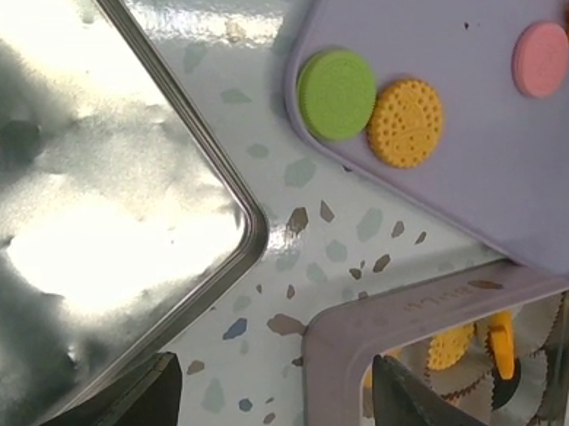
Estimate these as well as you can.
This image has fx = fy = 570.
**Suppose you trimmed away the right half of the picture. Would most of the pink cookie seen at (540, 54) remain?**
no

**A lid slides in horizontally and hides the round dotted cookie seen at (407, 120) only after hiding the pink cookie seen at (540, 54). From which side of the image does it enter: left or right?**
right

